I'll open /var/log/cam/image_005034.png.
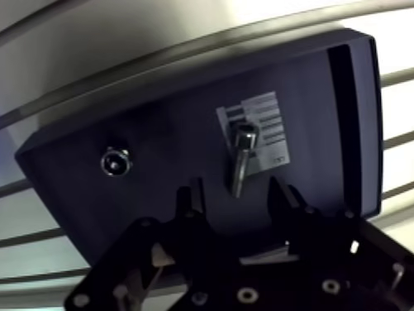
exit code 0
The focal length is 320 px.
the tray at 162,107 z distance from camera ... 17.8 cm
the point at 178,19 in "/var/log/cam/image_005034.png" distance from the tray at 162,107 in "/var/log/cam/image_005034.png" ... 5.1 cm
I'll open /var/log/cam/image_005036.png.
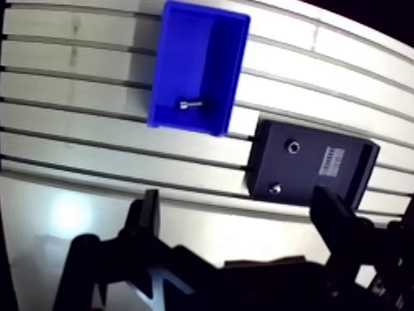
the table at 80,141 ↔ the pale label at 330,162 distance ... 40.9 cm
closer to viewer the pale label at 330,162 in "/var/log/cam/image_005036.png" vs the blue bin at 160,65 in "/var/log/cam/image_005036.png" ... the blue bin
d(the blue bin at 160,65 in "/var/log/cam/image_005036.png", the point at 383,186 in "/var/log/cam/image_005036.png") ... 47.0 cm
